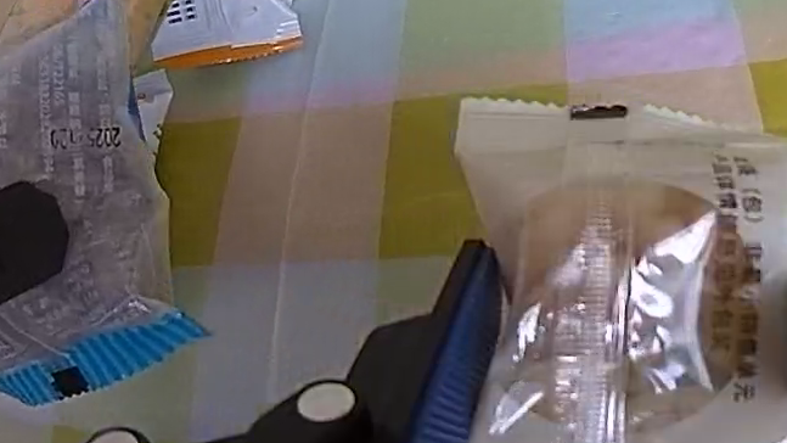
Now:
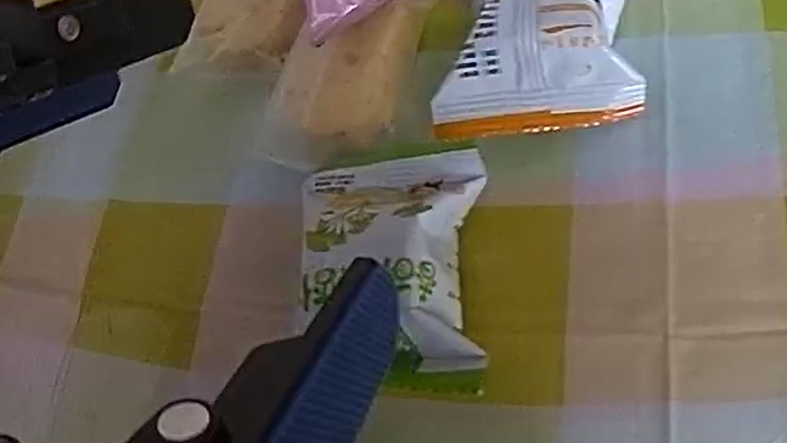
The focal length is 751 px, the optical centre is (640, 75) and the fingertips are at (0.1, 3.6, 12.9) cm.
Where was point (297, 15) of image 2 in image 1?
out of view
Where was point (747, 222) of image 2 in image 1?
[362, 124]
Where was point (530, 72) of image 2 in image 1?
[216, 15]
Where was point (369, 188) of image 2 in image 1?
[87, 106]
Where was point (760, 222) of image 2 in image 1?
[372, 124]
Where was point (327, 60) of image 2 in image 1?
[85, 19]
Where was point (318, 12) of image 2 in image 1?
out of view
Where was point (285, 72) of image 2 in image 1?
[58, 32]
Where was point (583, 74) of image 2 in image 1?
[251, 15]
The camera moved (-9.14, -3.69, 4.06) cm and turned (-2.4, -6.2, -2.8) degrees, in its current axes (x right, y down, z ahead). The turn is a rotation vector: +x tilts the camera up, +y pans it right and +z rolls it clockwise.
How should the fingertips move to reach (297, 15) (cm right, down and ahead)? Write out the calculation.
In image 1: out of view, so can't triangulate
Estimated depth ≈ 24.3 cm
Right of the camera ≈ -12.0 cm
Down from the camera ≈ -2.1 cm
Offset = (right, down, depth) − fingertips = (-12.0, -2.1, 24.3) − (0.1, 3.6, 12.9) = (-12.1, -5.7, 11.4) cm
Is that point where the fingertips would close? no
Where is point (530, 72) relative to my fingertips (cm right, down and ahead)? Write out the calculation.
In image 1: (216, 15)
Lens distortion: too large to triangulate
Estimated depth ≈ 20.5 cm
Right of the camera = (x − centre x) × depth / focal length = (530 − 640) × 20.5 / 751 = -3.0 cm
Down from the camera = (y − centre y) × depth / focal length = (72 − 75) × 20.5 / 751 = -0.1 cm
Offset = (right, down, depth) − fingertips = (-3.0, -0.1, 20.5) − (0.1, 3.6, 12.9) = (-3.1, -3.7, 7.6) cm
Is that point where the fingertips would close? no
